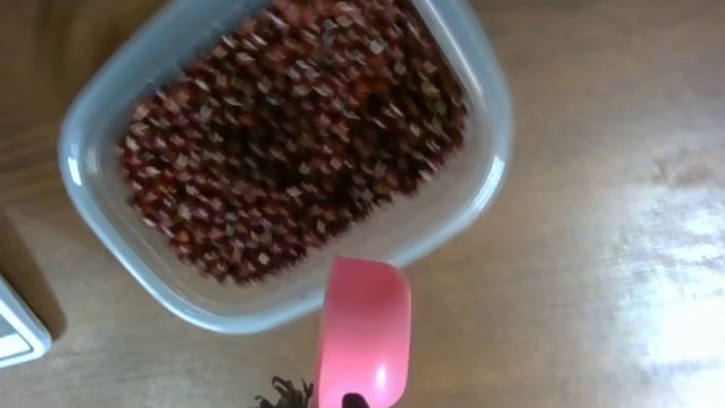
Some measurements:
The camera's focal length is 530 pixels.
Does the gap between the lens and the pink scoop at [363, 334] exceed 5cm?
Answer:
yes
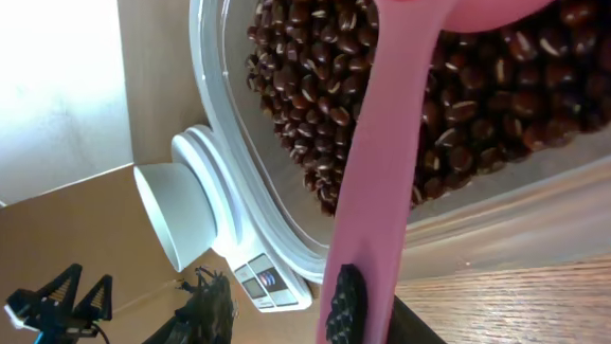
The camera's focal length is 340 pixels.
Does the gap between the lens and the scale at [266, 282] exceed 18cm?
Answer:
yes
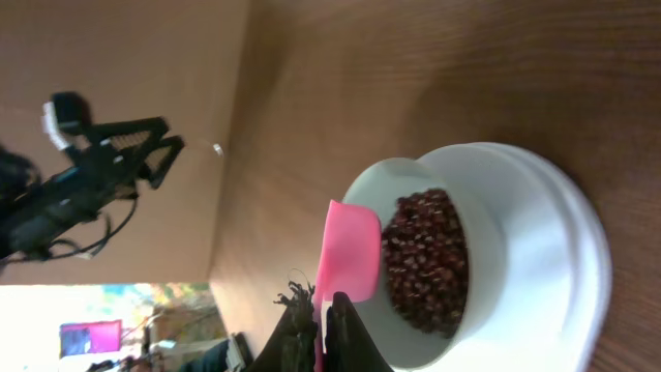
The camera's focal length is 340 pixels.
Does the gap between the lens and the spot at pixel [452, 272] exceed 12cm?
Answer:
yes
